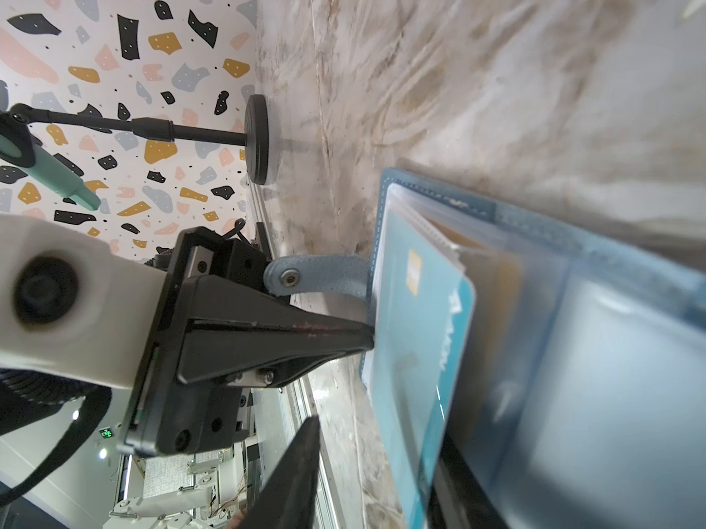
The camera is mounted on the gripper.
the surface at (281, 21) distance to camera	12 inches
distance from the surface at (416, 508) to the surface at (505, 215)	3 inches
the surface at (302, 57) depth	9 inches
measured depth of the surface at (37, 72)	18 inches
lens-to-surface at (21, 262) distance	3 inches
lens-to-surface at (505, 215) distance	3 inches
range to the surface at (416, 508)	3 inches
